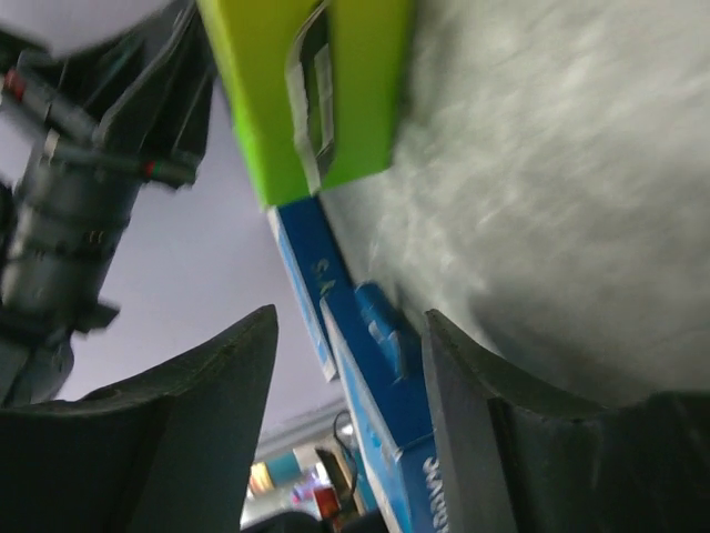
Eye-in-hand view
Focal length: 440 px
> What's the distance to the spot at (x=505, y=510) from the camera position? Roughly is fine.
68 mm, roughly.
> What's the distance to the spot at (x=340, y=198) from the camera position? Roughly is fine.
284 mm, roughly.
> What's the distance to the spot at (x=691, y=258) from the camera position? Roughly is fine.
67 mm, roughly.
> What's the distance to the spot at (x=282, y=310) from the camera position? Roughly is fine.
542 mm, roughly.
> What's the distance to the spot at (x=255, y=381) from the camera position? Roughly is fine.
121 mm, roughly.
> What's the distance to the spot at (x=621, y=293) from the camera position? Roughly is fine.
83 mm, roughly.
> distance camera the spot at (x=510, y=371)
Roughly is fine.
I'd say 90 mm.
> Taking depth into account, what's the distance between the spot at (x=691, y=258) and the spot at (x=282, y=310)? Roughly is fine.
About 503 mm.
